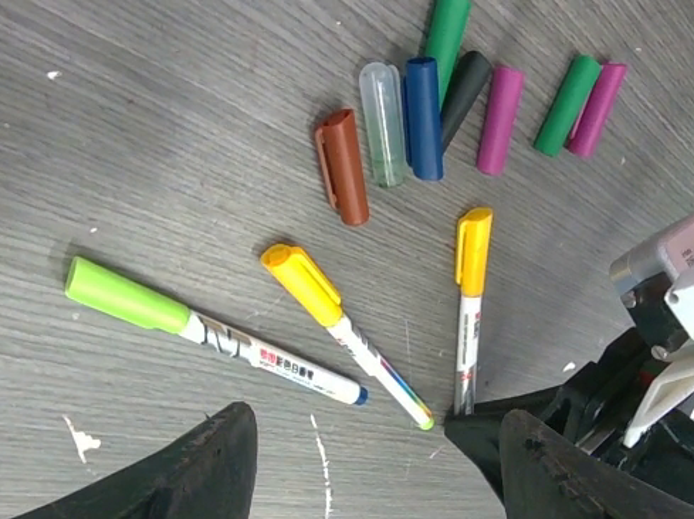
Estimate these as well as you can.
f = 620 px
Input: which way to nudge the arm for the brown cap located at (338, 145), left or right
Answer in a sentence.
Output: Relative to my fingers, the brown cap located at (338, 145) is on my left.
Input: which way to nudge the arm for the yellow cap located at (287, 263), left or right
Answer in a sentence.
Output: Relative to my fingers, the yellow cap located at (287, 263) is on my left.
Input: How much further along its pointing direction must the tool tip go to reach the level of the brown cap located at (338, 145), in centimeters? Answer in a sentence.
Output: The fingertips would draw even with the brown cap located at (338, 145) after a forward move of 10.4 centimeters.
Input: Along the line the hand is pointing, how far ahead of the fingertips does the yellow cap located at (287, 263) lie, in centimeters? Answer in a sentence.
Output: In the pointing direction, the distance still to close between the jaws and the yellow cap located at (287, 263) is 8.2 centimeters.
